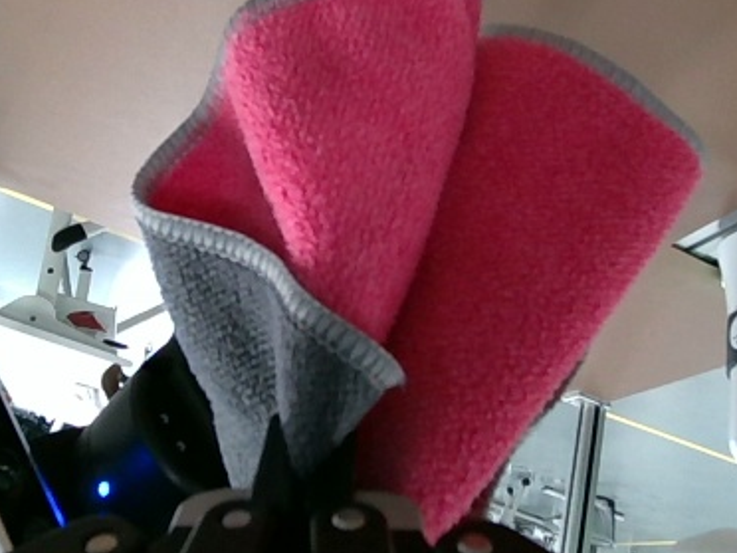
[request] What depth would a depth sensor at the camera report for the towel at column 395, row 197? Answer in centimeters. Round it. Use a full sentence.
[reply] The distance from the camera to the towel at column 395, row 197 comes out to 16 cm.
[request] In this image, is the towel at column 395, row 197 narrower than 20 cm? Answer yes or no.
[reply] yes
